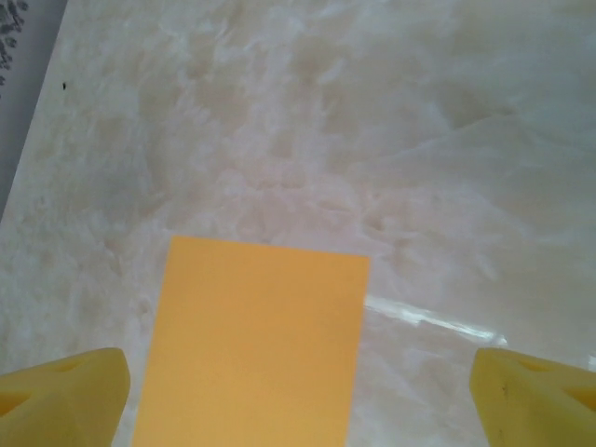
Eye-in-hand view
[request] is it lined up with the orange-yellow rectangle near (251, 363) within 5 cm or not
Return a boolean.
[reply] False
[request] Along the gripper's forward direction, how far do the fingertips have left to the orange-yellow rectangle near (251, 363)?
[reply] 11.9 cm
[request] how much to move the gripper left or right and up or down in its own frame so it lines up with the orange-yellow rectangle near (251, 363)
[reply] Left 3.2 cm, down 12.3 cm
